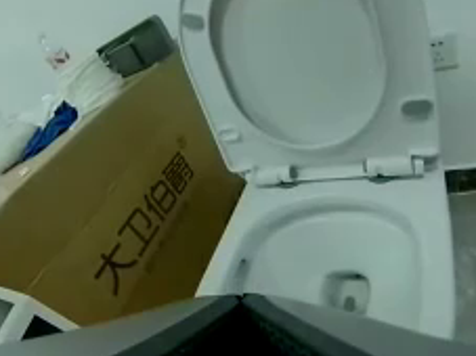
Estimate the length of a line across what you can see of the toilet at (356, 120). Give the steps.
True size ≈ 35.1 cm
Edge pixels: (212, 130), (436, 115)
Size in pixels = √((436 − 212)² + (130 − 115)²) = 225 px
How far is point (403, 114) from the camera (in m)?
0.40
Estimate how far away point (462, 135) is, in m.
0.71
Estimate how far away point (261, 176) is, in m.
0.56
